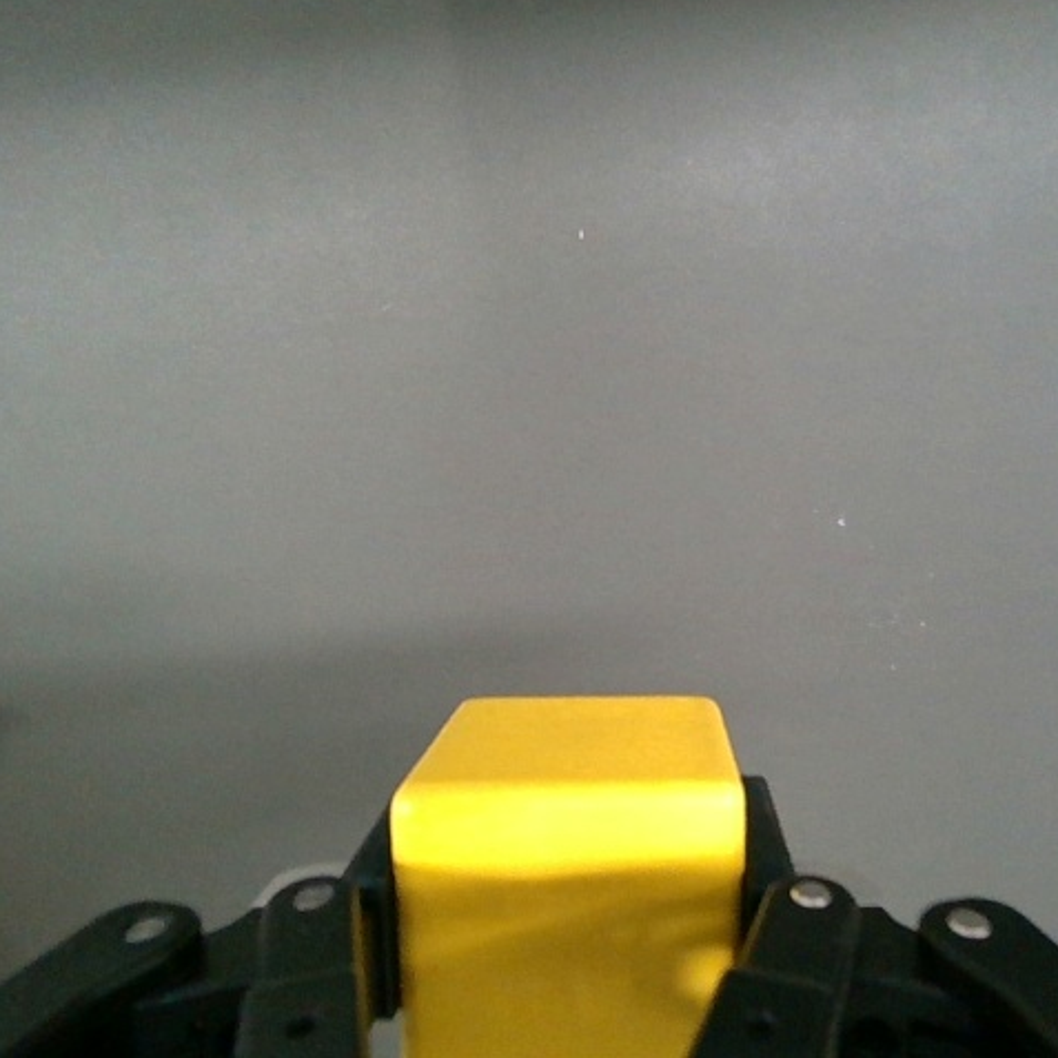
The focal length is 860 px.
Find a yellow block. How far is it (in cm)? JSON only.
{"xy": [568, 830], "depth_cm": 12.5}
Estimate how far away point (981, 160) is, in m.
0.493
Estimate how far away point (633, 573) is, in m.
0.551
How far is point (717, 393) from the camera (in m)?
0.526
